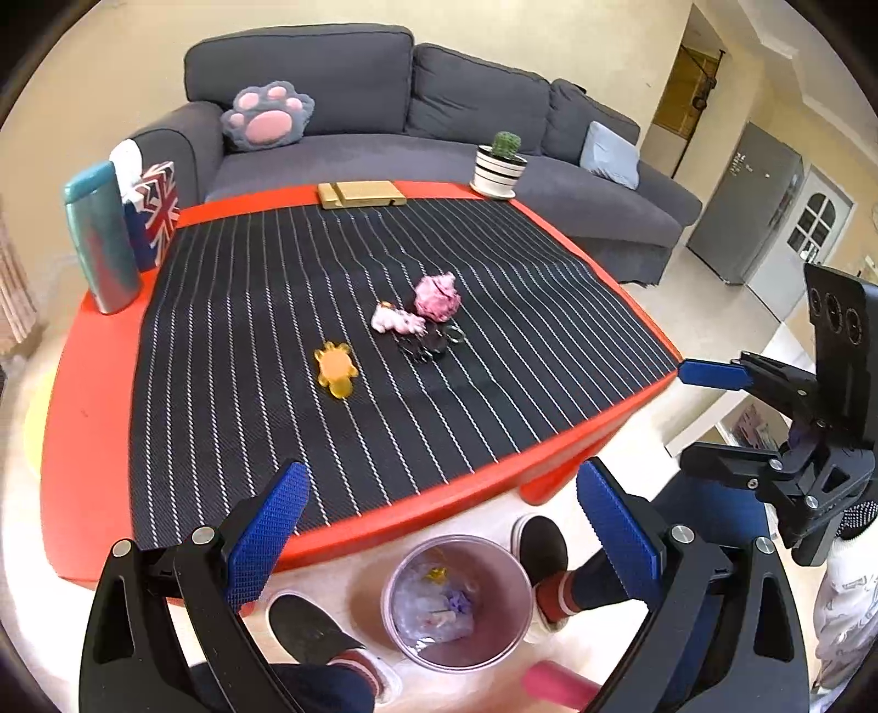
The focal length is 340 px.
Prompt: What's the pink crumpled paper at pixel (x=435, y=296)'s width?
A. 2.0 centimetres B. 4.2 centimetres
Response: B

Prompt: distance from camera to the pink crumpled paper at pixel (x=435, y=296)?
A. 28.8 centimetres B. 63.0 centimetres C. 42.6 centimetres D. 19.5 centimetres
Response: A

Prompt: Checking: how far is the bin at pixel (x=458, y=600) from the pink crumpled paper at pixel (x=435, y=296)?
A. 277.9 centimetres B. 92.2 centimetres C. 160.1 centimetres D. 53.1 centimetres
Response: D

